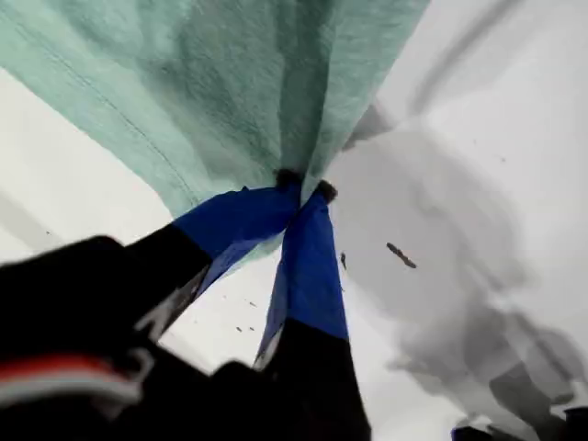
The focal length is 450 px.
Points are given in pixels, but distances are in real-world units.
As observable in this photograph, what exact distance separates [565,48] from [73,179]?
20.2 cm

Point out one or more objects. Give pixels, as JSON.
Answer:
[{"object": "cloth", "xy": [230, 91]}]

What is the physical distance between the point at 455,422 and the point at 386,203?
0.481ft

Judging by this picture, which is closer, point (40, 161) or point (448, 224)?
point (448, 224)

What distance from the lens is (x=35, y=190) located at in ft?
0.76

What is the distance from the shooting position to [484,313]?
7.36 inches

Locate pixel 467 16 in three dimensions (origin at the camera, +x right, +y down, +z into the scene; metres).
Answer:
(0.046, -0.054, 0.119)

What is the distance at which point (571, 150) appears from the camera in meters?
0.13

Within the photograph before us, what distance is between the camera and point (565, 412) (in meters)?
0.21

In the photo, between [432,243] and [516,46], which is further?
[432,243]

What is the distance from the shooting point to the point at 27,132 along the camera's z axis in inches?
8.11

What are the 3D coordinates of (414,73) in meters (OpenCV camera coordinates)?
(0.036, -0.043, 0.133)

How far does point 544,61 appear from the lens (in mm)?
120

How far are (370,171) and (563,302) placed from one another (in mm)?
89

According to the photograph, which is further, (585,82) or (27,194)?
(27,194)

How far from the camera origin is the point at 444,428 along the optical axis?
25.0cm

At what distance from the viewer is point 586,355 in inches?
7.26

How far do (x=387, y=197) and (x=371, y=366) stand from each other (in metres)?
0.11
